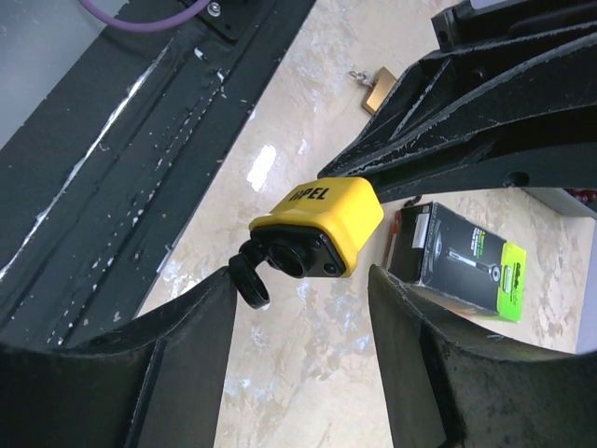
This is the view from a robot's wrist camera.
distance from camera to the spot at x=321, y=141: 43.4 cm
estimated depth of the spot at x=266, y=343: 37.4 cm
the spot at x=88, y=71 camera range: 31.4 cm
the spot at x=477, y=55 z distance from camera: 15.1 cm
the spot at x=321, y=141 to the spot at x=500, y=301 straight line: 29.1 cm
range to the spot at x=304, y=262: 13.9 cm
